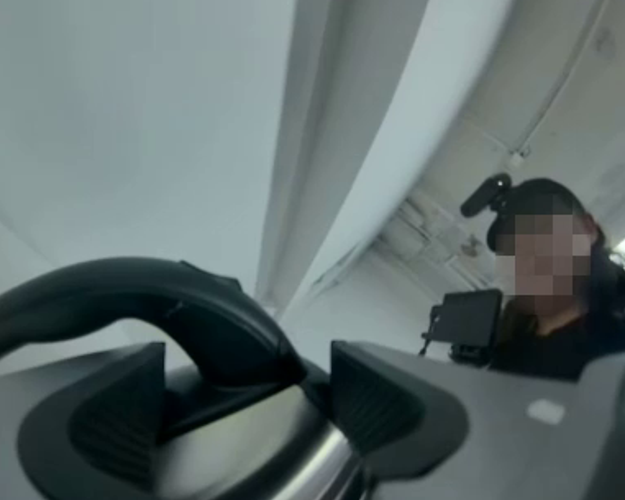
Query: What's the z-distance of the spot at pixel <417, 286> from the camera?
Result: 235.2 cm.
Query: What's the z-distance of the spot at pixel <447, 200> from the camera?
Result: 176.2 cm.
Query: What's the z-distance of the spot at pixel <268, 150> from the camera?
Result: 47.5 cm.
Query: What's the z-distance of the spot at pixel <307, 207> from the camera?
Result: 74.0 cm.
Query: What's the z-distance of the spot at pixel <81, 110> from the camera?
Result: 18.1 cm.
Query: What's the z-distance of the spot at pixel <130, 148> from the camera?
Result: 26.2 cm.
